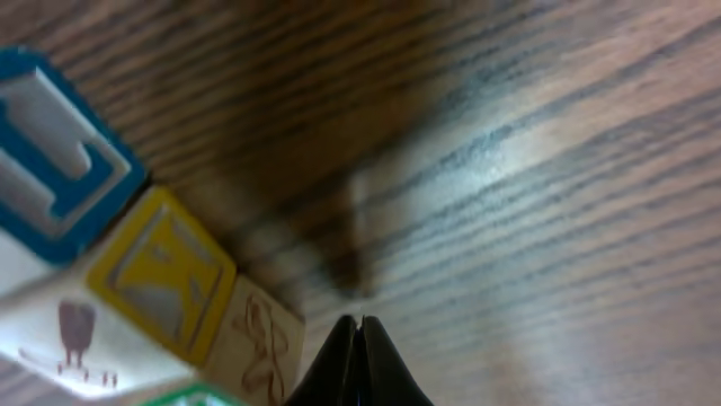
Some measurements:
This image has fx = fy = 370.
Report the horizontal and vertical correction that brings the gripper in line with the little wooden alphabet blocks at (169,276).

left by 3.8 cm and up by 2.7 cm

